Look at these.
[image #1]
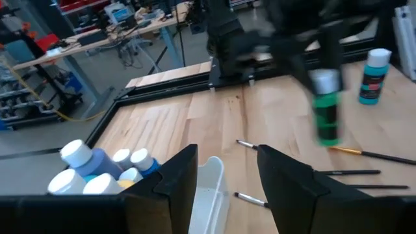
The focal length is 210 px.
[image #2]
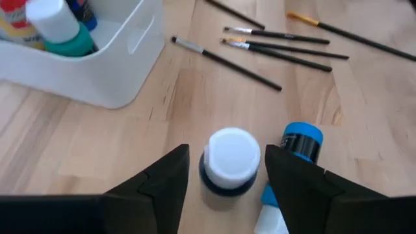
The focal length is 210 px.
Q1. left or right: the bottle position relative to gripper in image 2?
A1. left

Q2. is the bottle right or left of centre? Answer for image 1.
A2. right

